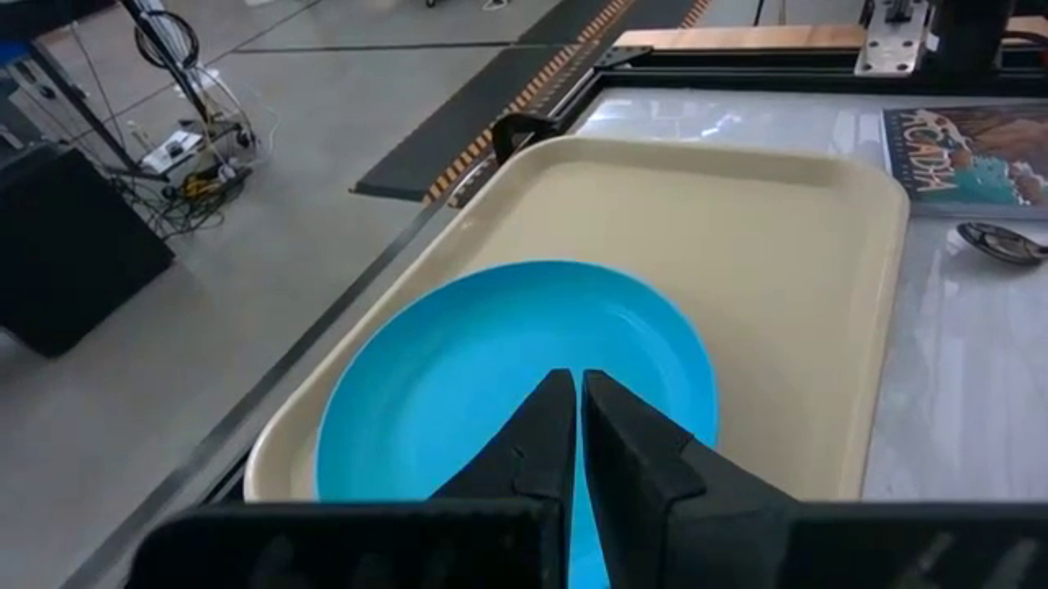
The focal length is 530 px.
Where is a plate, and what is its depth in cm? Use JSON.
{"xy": [529, 318], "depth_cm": 42.3}
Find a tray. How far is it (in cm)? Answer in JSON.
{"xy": [758, 231], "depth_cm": 43.4}
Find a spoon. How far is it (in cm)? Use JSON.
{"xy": [994, 239], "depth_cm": 36.0}
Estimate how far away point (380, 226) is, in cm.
220.9
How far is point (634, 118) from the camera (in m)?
0.611
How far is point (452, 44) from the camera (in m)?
3.510
